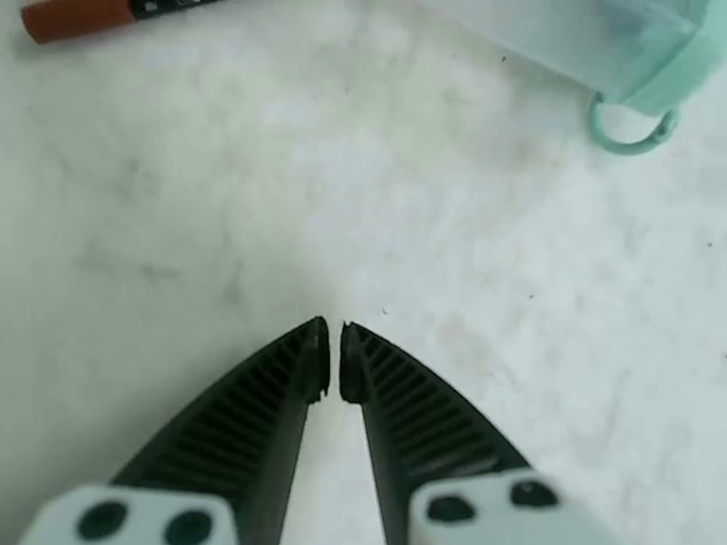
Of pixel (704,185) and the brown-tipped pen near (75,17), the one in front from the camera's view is the brown-tipped pen near (75,17).
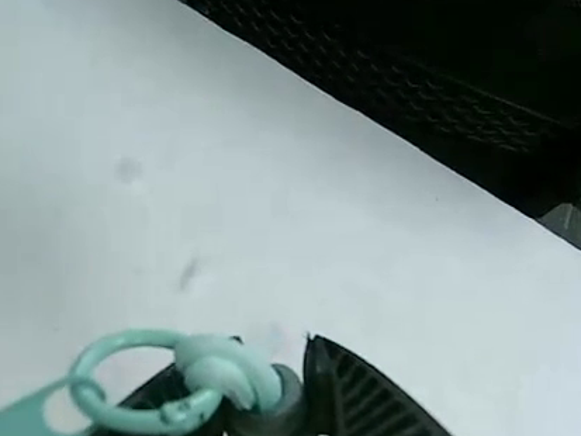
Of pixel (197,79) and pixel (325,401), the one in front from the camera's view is pixel (325,401).
